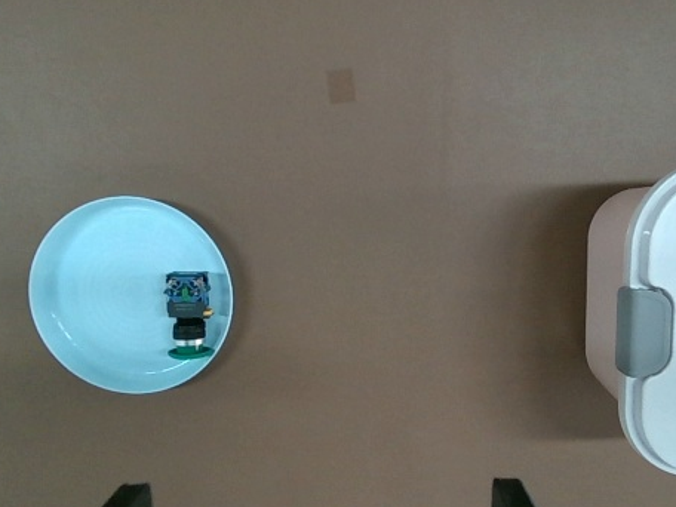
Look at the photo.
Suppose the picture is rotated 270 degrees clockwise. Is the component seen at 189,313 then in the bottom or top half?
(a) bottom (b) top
a
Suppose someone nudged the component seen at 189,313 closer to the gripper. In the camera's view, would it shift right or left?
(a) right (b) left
a
